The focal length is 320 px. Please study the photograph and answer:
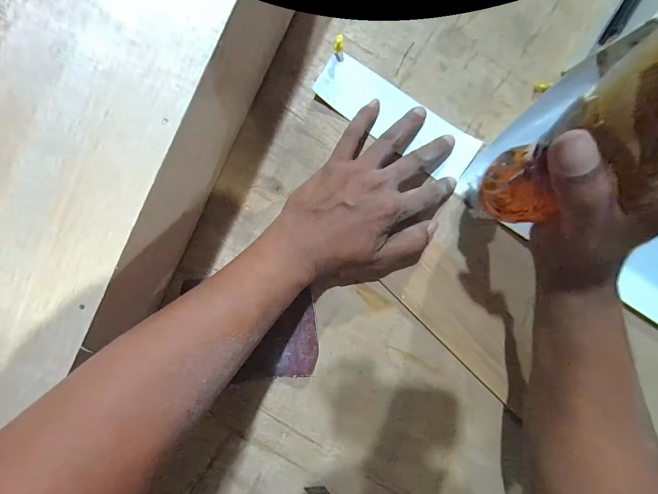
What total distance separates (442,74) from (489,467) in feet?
1.24

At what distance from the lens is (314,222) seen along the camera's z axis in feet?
0.81

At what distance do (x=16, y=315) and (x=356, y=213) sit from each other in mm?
220

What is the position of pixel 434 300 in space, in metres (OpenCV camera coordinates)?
(0.097, 0.049, 0.294)

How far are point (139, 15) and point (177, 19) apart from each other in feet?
0.07

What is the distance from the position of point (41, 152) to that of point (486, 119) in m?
0.34

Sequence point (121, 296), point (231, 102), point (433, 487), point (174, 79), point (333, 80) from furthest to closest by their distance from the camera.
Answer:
point (433, 487) > point (333, 80) > point (231, 102) > point (121, 296) > point (174, 79)

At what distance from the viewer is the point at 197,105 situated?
18.9 cm

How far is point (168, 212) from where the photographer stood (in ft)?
0.70

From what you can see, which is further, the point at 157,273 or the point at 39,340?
the point at 157,273

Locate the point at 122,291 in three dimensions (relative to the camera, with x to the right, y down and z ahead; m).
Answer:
(-0.131, 0.028, 0.201)

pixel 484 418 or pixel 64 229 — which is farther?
pixel 484 418

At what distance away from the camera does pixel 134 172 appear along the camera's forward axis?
180 millimetres

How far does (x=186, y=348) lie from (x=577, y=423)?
0.887 feet

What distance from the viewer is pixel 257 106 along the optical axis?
277 mm

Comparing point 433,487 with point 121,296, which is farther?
point 433,487

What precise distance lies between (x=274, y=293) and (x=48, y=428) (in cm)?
12.2

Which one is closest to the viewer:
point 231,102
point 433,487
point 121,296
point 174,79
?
point 174,79

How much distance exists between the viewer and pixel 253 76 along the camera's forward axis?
0.831ft

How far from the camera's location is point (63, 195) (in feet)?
0.59

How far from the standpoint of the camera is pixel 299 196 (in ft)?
0.85

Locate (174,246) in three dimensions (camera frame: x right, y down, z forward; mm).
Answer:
(-122, -1, 252)

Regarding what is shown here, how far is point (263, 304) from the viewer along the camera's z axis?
206 millimetres
